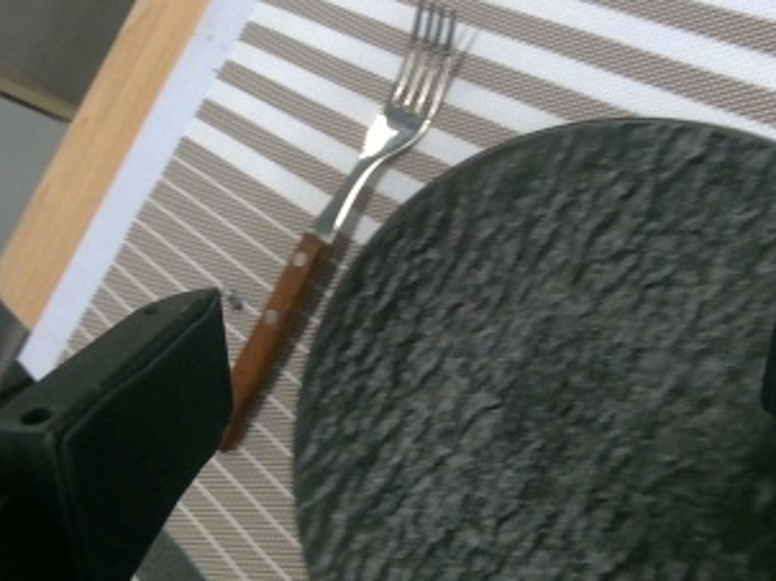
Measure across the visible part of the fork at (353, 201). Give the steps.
Actual size ≈ 20.9 cm
Endpoints: (227, 449), (451, 11)
Apparent size = √((451 - 227)² + (449 - 11)²) = 492 px
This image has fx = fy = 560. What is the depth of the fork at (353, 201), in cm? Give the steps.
Depth = focal length × actual size / apparent size = 560 × 20.9 / 492 = 23.8 cm
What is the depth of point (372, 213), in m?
0.232
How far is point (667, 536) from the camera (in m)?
0.161
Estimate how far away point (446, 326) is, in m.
0.193
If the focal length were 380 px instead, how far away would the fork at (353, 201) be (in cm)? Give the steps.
Depth = focal length × actual size / apparent size = 380 × 20.9 / 492 = 16.1 cm
